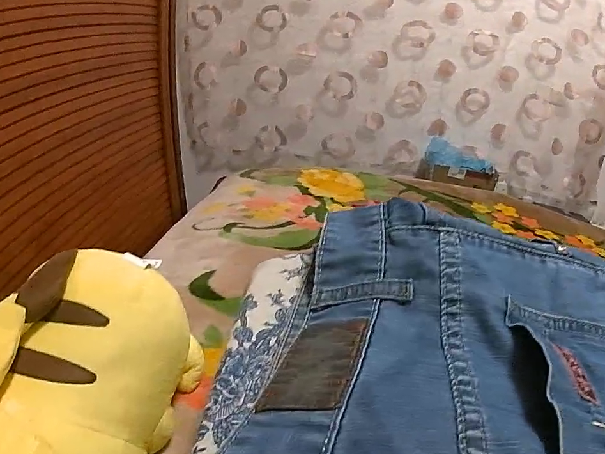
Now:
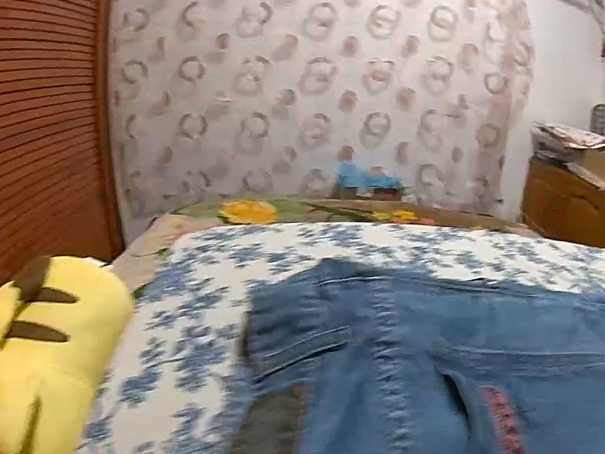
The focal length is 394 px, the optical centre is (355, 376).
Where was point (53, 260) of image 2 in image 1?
[80, 257]
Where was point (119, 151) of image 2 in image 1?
[186, 101]
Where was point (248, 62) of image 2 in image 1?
[336, 17]
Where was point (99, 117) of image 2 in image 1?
[162, 63]
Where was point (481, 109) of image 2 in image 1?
[586, 101]
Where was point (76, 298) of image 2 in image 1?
[106, 319]
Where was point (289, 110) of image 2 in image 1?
[379, 73]
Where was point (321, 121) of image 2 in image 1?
[414, 90]
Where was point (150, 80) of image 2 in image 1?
[225, 27]
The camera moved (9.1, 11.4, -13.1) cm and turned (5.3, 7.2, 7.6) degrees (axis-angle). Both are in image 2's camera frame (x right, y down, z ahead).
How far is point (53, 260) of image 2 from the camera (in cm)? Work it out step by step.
In image 1: (80, 257)
Lens distortion: too large to triangulate
Depth by eye ~ 43.5 cm
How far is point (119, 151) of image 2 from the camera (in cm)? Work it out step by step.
In image 1: (186, 101)
Lens distortion: too large to triangulate
Depth by eye ~ 159.5 cm
